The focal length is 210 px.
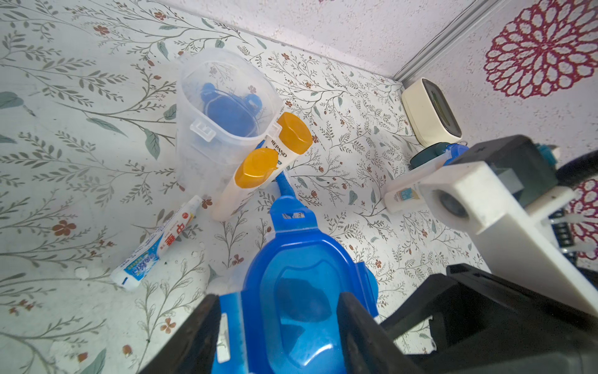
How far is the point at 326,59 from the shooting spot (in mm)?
516

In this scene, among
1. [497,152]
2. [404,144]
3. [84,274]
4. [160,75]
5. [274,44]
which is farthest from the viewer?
[404,144]

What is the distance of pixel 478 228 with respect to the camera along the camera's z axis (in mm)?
108

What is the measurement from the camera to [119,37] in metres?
0.283

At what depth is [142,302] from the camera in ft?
0.653

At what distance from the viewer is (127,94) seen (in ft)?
0.856

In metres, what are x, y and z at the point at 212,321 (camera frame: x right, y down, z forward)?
(-0.028, 0.050, 0.083)

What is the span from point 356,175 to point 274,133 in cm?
28.2

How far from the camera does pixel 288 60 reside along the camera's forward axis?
0.442 meters

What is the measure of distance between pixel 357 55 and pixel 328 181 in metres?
0.441

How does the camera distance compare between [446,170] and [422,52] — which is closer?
[446,170]

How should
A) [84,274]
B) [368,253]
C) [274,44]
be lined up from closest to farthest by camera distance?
[84,274] → [368,253] → [274,44]

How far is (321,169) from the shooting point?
375 mm

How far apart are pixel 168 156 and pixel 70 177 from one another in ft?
0.293

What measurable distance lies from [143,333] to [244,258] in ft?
0.369

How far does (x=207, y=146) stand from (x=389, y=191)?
1.252ft

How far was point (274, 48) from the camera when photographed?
43.4 centimetres

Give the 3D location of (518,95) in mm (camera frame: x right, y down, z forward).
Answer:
(605, -216, 540)

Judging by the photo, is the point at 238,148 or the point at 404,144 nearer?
the point at 238,148

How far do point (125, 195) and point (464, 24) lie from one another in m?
0.893

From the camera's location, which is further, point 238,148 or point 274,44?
point 274,44

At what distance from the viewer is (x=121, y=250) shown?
20.5 cm

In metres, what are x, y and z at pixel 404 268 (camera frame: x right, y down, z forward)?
(0.218, 0.143, 0.381)
